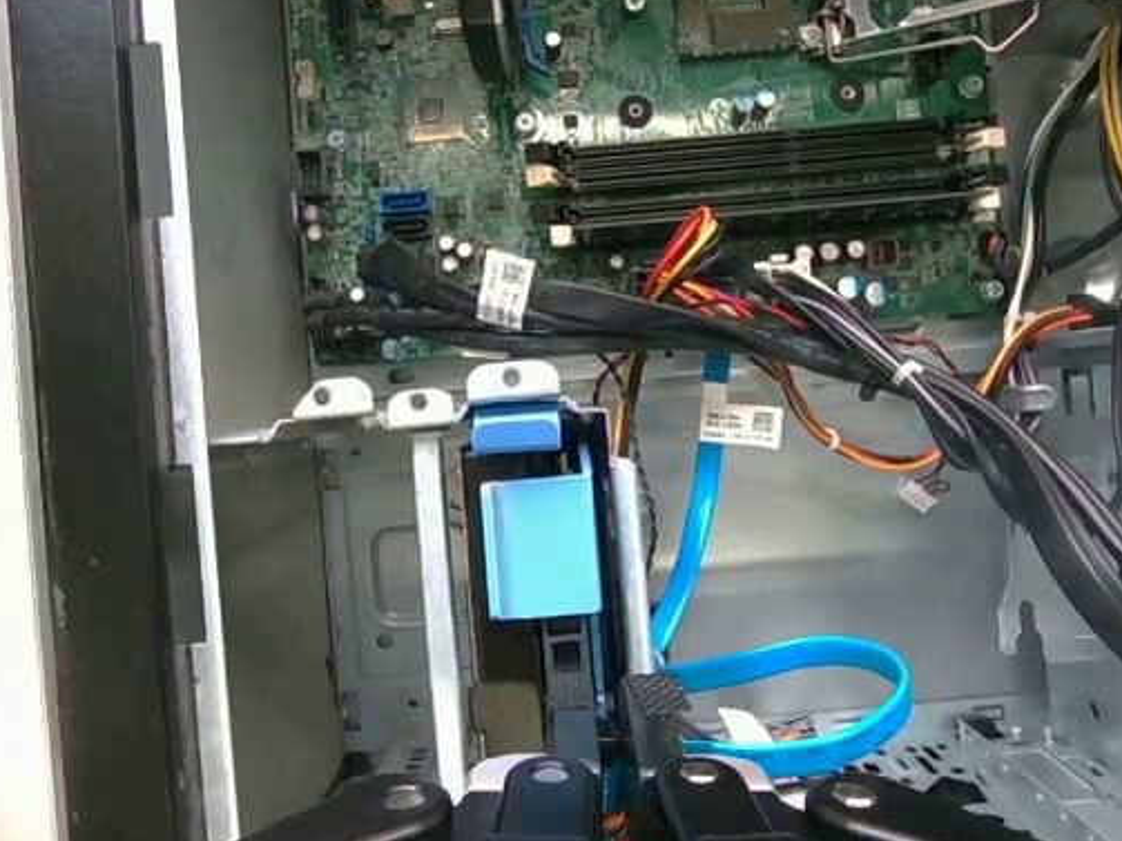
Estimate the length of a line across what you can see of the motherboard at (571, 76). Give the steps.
Real span ≈ 24.2 cm
Edge pixels: (293, 76), (987, 76)
Span in the image = 987 - 293 = 694 px
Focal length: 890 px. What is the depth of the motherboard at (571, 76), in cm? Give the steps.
Depth = focal length * real span / span in the image = 890 * 24.2 / 694 = 31.0 cm
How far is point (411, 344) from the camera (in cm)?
30.9
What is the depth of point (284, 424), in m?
0.169
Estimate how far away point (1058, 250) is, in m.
0.316
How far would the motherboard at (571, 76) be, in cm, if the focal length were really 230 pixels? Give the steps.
Depth = focal length * real span / span in the image = 230 * 24.2 / 694 = 8.0 cm
